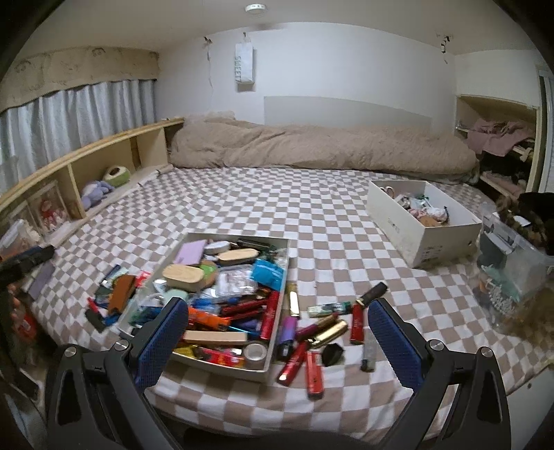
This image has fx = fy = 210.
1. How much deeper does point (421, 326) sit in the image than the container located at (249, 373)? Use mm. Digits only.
65
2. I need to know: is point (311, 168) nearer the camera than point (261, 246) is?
No.
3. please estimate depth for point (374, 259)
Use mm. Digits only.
481
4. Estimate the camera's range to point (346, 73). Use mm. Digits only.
1005
